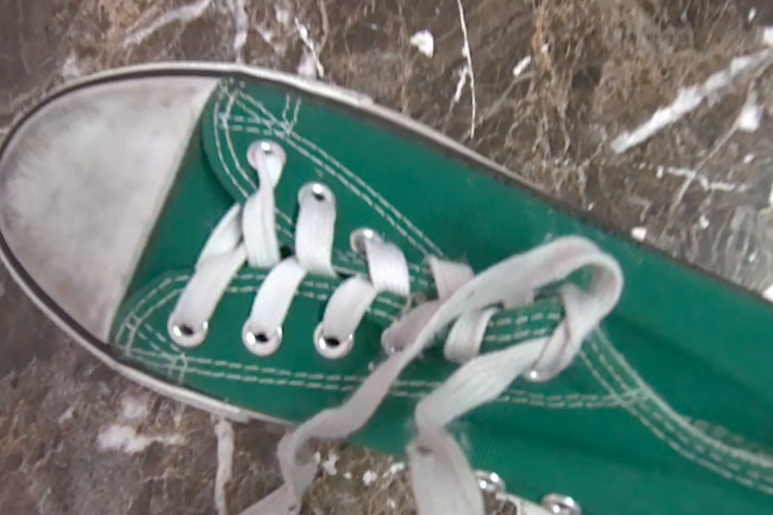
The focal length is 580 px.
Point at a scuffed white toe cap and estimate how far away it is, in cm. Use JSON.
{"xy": [90, 158], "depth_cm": 14.8}
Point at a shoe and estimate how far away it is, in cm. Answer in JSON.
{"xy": [272, 248], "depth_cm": 14.1}
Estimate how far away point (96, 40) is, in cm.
19.8
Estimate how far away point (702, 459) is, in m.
0.127
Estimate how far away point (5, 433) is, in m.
0.184
